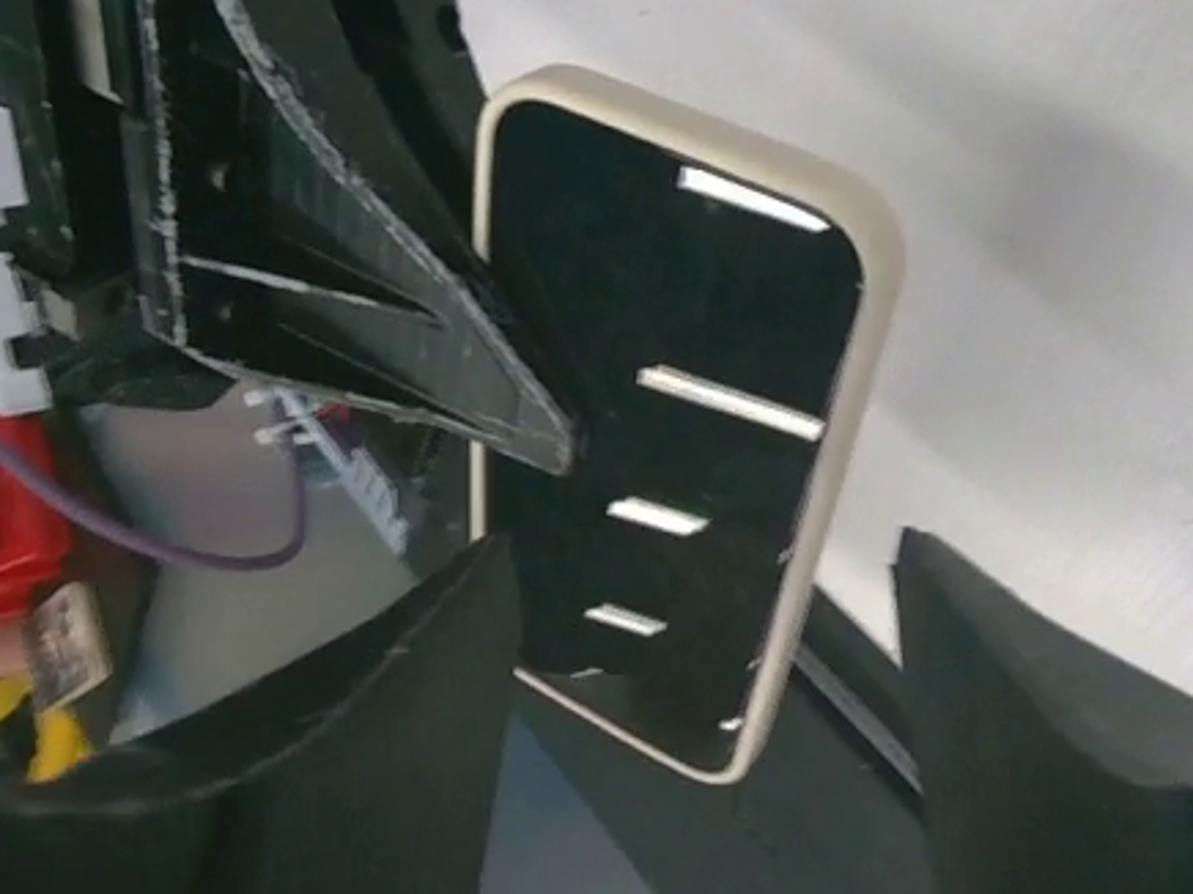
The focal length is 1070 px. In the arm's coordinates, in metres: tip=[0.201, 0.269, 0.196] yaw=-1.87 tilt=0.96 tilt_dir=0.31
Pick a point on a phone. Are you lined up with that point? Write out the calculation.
Phone: at (703, 275)
Where the gripper would land if it went straight down: (1148, 412)
Gap right in the picture ≈ -0.017 m
Gap up in the picture ≈ 0.038 m
Picture right, in the arm's axes = (cos(yaw), sin(yaw)) = (cos(-1.87), sin(-1.87)) = (-0.295, -0.956)
Picture up, in the arm's axes = (-sin(yaw), cos(yaw)) = (0.956, -0.295)
Move = gap right × picture right + gap up × picture up = -0.017 × (-0.295, -0.956) + 0.038 × (0.956, -0.295) = (0.041, 0.005) m
New position = tip + move = (0.201, 0.269) + (0.041, 0.005) = (0.242, 0.274) m
Length of the move = √(0.041² + 0.005²) = 0.041 m
Lined up (within 0.02 m)? 0.041 ≥ 0.02, so no
